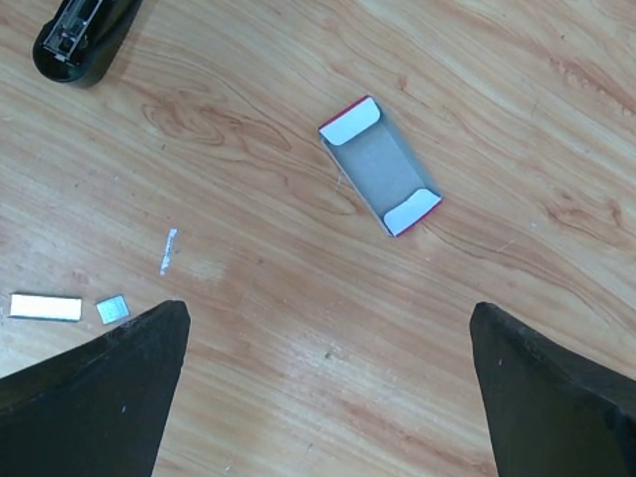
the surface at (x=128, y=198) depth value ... 297 millimetres
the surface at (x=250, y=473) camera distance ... 306 millimetres
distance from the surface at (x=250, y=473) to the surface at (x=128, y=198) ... 170 millimetres
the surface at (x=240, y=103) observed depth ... 304 millimetres
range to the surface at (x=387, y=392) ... 315 millimetres
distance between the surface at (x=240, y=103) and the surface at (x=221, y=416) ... 177 millimetres
